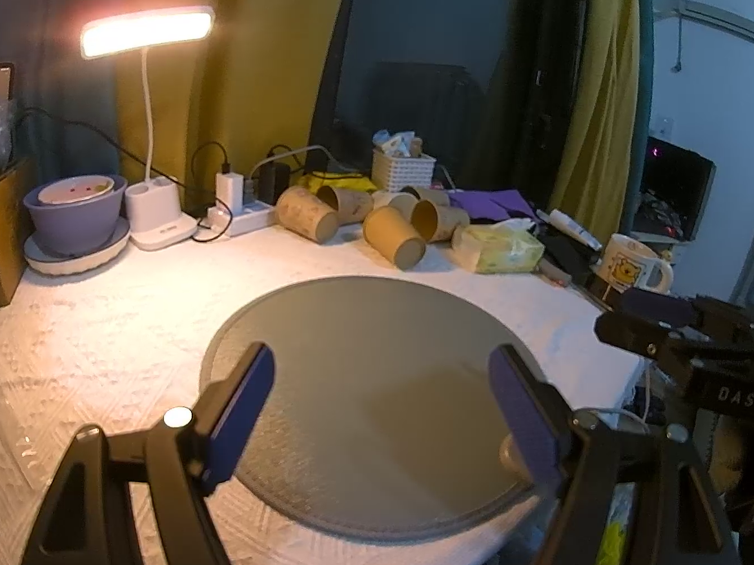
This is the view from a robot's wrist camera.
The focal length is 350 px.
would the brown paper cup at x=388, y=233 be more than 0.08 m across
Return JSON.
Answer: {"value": false}
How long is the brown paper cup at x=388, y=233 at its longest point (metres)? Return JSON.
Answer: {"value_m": 0.097}
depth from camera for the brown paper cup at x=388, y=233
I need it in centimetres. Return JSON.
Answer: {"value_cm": 46.2}
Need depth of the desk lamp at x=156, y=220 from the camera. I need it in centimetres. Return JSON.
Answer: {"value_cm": 43.0}
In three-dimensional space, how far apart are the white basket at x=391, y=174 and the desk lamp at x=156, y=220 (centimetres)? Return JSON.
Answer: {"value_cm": 41.1}
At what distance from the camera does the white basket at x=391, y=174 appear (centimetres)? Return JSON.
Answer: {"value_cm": 62.1}
